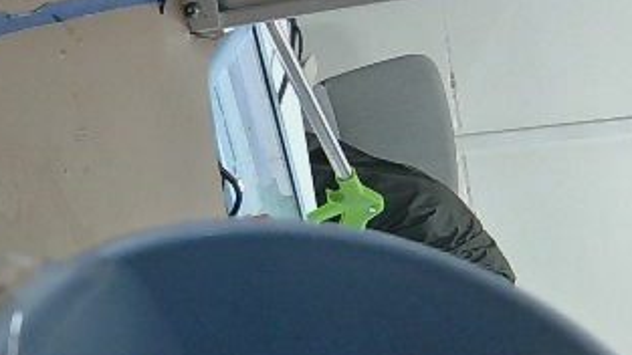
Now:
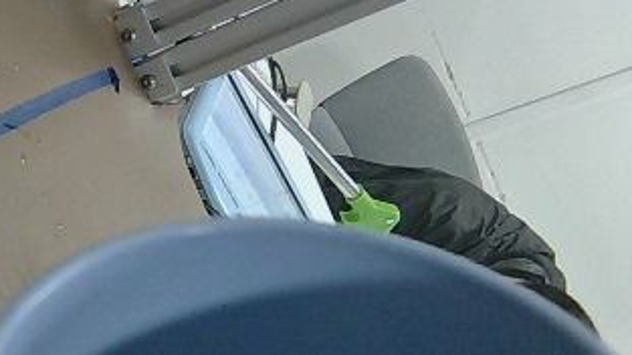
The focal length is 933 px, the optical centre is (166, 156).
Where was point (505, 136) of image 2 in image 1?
[491, 155]
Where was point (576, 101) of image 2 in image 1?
[567, 138]
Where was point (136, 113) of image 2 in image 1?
[173, 39]
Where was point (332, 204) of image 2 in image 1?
[316, 179]
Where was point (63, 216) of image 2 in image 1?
[87, 121]
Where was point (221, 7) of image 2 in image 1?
out of view
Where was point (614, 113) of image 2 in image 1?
[601, 158]
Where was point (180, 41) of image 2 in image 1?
out of view
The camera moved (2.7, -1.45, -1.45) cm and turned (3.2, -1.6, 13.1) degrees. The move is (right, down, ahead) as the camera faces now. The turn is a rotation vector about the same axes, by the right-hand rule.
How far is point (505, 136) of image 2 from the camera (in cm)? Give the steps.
In image 1: (491, 155)
Lens distortion: small
With the camera's turn undone = (491, 155) rotated by (-3.2, 1.6, -13.1) degrees = (517, 130)
Parallax in x = 517 - 505 = 12 px
Pixels from centre = 517 - 166 = 351 px
Depth = (focal length × move right - pixels from centre × move ahead) / parallax = (933 × 2.7 - 351 × (-1.45)) / 12 = (2519.1 - (-508.95)) / 12 = 3028.05 / 12 = 252.3 cm
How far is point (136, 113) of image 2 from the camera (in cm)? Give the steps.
In image 1: (173, 39)
Lens distortion: small
With the camera's turn undone = (173, 39) rotated by (-3.2, 1.6, -13.1) degrees = (178, 90)
Parallax in x = 178 - 136 = 42 px
Pixels from centre = 178 - 166 = 12 px
Depth = (focal length × move right - pixels from centre × move ahead) / parallax = (933 × 2.7 - 12 × (-1.45)) / 42 = (2519.1 - (-17.4)) / 42 = 2536.5 / 42 = 60.4 cm
